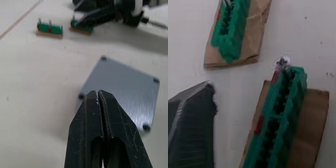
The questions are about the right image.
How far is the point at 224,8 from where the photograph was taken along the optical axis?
0.12 metres

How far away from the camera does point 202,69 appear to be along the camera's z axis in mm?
137

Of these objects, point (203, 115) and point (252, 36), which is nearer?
point (203, 115)

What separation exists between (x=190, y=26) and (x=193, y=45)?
0.01 meters

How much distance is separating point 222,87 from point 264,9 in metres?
0.04

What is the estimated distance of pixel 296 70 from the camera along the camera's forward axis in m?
0.10

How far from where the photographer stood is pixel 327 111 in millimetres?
109

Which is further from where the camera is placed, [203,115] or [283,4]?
[283,4]

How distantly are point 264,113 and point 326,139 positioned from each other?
2.4cm

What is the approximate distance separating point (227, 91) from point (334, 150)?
0.05m

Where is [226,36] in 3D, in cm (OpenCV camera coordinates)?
(-1.0, -1.9, 12.0)

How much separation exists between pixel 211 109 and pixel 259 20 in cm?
5.1

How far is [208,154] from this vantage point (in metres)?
0.09

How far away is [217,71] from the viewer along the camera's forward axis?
0.13 m

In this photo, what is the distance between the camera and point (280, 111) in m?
0.10

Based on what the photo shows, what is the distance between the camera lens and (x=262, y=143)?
0.313 feet

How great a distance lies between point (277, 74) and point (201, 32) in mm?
58

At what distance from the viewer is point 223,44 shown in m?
0.12

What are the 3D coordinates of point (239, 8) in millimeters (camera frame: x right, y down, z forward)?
(-5, -32, 126)

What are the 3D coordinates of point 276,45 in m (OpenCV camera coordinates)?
(0.010, -0.017, 0.131)
